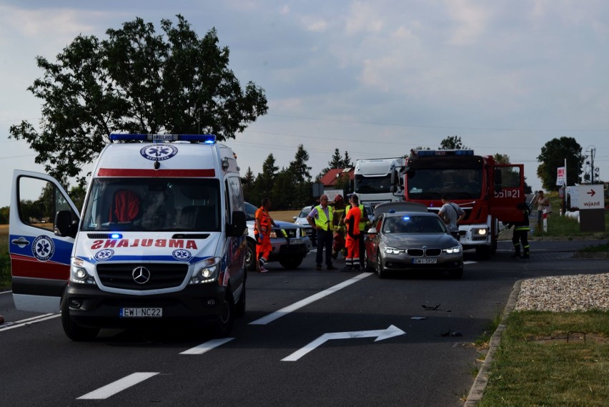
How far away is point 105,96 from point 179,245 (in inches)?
1476

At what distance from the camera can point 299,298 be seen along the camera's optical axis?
16141 millimetres

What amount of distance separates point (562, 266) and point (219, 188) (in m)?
13.8

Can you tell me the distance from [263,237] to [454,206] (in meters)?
5.82

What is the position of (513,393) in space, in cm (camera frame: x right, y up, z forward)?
(157, -142, 715)

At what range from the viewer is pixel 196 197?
37.8 feet

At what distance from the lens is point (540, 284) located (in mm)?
16781

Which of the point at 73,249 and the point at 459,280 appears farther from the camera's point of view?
the point at 459,280

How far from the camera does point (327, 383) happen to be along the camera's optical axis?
821 centimetres

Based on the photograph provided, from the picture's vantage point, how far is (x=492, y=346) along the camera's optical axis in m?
9.78

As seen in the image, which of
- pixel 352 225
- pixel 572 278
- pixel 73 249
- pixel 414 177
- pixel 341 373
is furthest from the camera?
pixel 414 177

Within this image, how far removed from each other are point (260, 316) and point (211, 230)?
2.65m

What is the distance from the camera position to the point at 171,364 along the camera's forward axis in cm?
931

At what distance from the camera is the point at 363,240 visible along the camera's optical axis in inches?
952

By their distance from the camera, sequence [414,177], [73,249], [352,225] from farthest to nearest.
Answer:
[414,177]
[352,225]
[73,249]

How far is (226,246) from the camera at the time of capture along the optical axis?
11258mm

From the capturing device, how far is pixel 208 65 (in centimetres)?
4731

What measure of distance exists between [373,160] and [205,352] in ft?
98.6

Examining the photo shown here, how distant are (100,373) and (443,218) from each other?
675 inches

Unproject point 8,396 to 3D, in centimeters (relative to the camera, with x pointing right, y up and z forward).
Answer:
(-241, -158, 778)

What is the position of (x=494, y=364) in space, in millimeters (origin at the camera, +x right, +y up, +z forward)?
(1687, -1424, 8438)

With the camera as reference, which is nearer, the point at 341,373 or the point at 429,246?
the point at 341,373

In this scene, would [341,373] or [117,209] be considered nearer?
[341,373]
